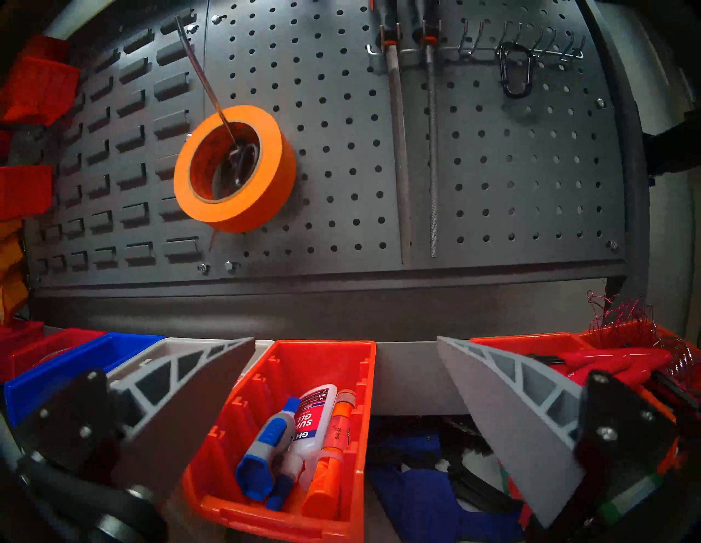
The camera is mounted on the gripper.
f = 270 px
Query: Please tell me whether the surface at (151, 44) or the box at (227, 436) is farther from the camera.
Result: The surface at (151, 44) is further.
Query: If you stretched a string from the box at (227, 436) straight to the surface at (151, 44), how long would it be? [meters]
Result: Roughly 0.465 meters.
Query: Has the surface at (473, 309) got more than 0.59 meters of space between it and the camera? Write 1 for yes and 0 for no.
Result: 0
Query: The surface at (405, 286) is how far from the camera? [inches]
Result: I'd estimate 10.9 inches.
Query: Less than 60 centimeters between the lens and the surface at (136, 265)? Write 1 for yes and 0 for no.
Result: 1
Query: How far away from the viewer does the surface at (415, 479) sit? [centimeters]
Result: Roughly 22.6 centimeters from the viewpoint.
